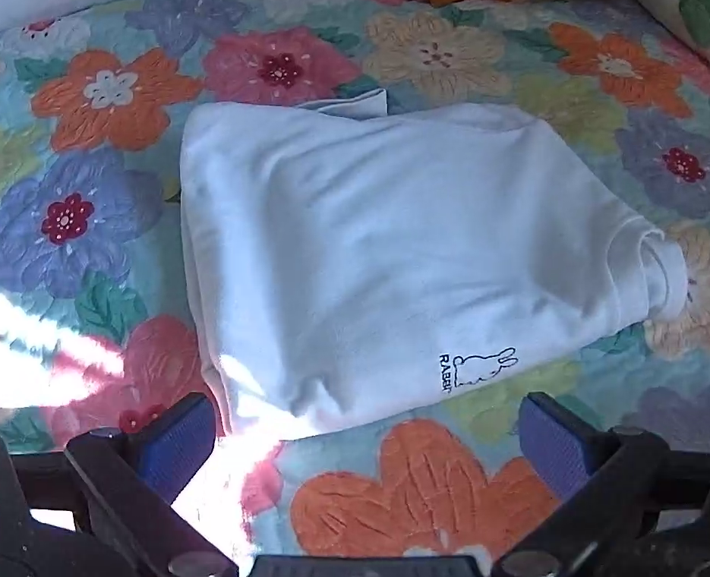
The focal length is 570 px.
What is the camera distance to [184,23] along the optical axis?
0.556 meters

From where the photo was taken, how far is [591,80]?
22.24 inches

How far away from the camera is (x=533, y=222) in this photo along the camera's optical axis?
0.402 m

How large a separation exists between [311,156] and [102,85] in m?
0.277

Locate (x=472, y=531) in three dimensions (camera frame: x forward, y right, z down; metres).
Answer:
(0.290, 0.065, 0.135)

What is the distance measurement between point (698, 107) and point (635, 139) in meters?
0.148

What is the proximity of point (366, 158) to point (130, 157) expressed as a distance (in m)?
0.214

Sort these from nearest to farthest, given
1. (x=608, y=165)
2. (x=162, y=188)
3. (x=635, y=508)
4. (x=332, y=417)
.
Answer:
1. (x=635, y=508)
2. (x=332, y=417)
3. (x=162, y=188)
4. (x=608, y=165)

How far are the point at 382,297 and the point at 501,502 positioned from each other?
13.9 centimetres

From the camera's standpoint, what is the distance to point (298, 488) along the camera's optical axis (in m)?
0.304

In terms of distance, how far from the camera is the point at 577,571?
6.1 centimetres

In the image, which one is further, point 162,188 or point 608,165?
point 608,165

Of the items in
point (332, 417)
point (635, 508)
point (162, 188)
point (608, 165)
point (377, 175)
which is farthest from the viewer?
point (608, 165)

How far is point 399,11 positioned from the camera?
2.006 feet

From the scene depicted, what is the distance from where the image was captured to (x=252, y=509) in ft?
0.966

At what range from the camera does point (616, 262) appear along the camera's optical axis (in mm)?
341

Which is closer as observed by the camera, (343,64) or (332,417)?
(332,417)

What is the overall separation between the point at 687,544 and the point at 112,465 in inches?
3.49

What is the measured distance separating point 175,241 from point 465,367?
0.756 feet

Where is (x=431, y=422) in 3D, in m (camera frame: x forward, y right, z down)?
(0.330, 0.045, 0.080)

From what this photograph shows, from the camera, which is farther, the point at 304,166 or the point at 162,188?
the point at 162,188

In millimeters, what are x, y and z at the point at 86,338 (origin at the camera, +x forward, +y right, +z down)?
(349, -179, 34)

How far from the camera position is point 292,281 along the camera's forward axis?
35.2 centimetres
